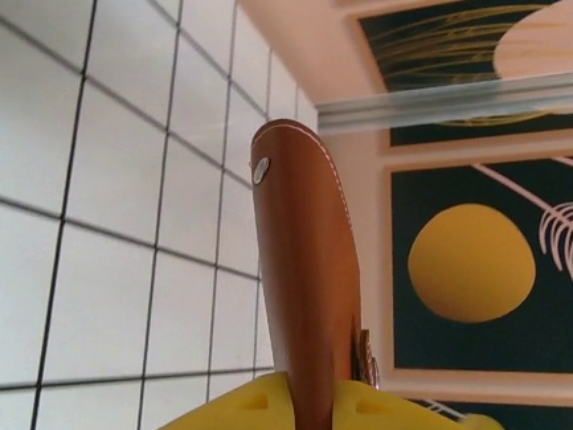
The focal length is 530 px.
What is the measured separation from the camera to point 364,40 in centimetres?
69.4

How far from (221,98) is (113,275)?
0.790 feet

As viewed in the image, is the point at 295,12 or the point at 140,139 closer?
the point at 140,139

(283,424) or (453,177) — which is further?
(453,177)

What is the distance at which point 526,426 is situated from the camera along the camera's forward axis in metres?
0.693

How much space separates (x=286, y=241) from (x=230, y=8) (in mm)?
538

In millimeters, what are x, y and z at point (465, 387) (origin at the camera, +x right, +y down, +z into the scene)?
(254, 244, 731)

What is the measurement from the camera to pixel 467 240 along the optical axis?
0.781 meters

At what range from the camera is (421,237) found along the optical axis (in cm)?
80.5

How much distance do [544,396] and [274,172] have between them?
74.2 centimetres

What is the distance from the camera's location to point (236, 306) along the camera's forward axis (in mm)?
548

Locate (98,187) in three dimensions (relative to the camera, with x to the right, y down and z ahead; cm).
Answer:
(-12.9, -1.9, 36.6)

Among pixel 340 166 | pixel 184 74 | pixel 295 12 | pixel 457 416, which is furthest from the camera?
pixel 340 166

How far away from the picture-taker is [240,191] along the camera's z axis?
0.572 meters

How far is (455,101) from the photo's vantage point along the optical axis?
2.670ft

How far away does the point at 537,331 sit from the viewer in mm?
717

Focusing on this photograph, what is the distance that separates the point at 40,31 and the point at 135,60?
0.093m
